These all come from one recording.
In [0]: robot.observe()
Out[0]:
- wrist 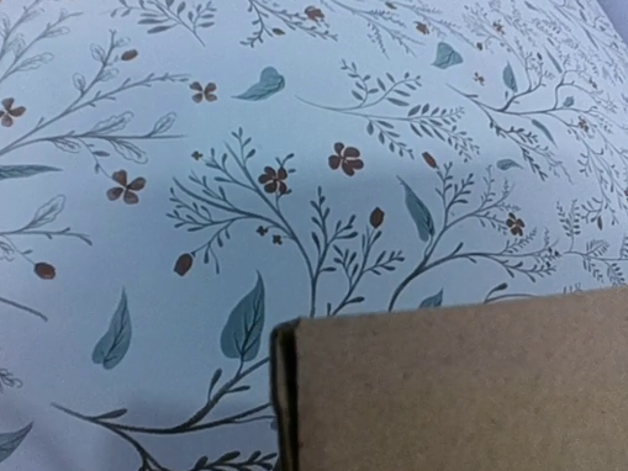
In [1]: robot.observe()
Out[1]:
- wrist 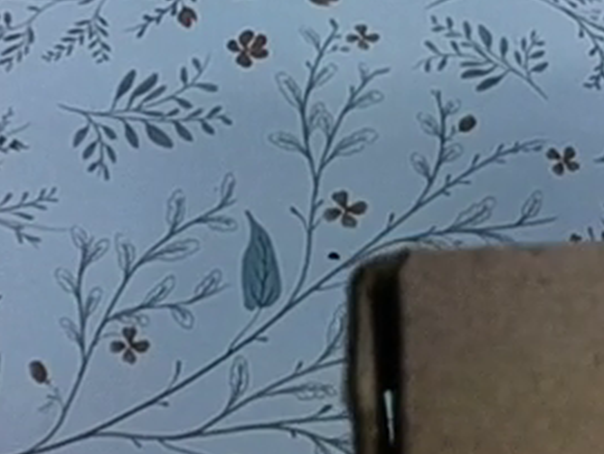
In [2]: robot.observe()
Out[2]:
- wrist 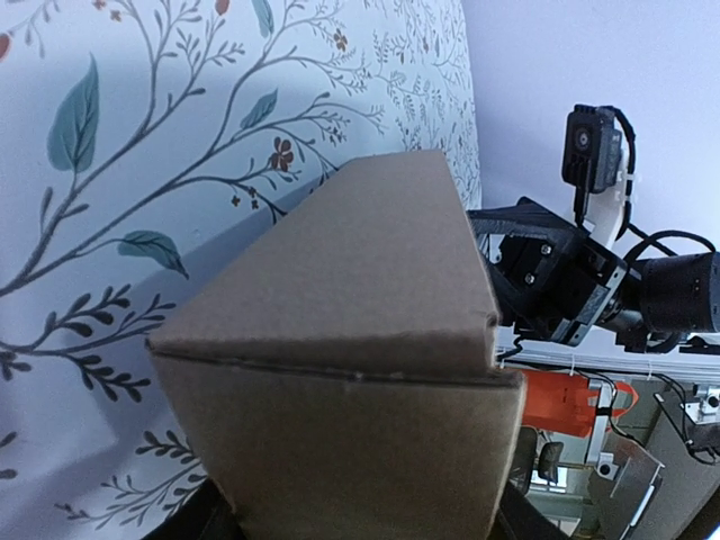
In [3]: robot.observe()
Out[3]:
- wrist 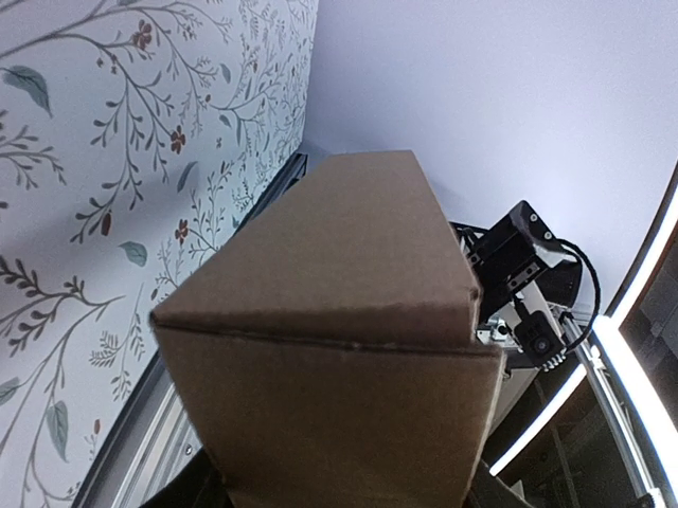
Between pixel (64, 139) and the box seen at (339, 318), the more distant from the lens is pixel (64, 139).
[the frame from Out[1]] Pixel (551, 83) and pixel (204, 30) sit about 0.14 m from each other.
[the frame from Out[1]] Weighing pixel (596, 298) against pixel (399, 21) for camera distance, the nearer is pixel (596, 298).
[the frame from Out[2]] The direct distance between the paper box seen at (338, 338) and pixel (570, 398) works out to 0.93 m.
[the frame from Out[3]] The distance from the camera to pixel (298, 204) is 0.10 m.
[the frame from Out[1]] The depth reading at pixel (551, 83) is 0.28 m.
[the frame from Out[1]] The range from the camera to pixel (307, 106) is 0.28 m.
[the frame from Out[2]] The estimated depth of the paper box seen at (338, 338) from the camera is 0.05 m.
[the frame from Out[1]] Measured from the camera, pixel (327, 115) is 0.28 m away.
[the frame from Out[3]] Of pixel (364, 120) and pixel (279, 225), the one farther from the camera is pixel (364, 120).
